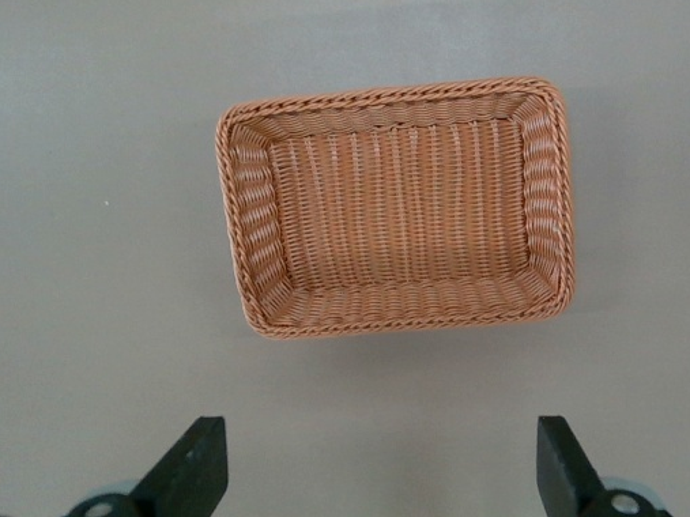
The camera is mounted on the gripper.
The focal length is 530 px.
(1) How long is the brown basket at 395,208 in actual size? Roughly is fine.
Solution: 341mm
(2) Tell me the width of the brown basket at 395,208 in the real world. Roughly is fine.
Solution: 241mm
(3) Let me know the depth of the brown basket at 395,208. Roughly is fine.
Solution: 581mm
